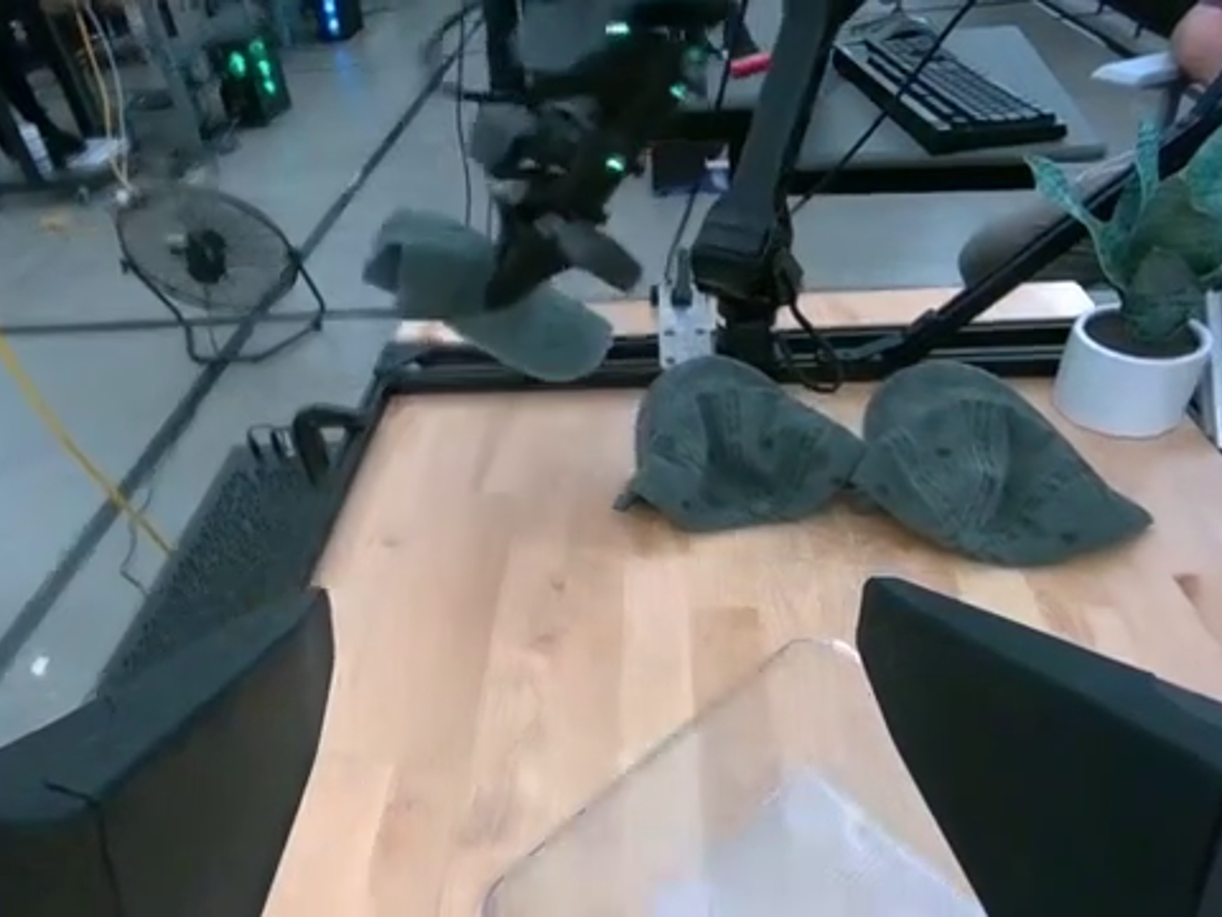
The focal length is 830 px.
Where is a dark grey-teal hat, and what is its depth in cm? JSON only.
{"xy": [971, 469], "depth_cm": 61.2}
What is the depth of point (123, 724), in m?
0.068
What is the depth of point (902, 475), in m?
0.615
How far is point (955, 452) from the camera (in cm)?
62.1
